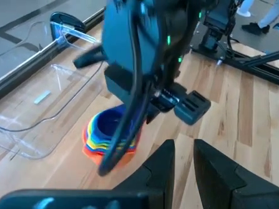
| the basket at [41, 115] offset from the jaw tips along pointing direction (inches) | 11.1 |
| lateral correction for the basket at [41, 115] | left |
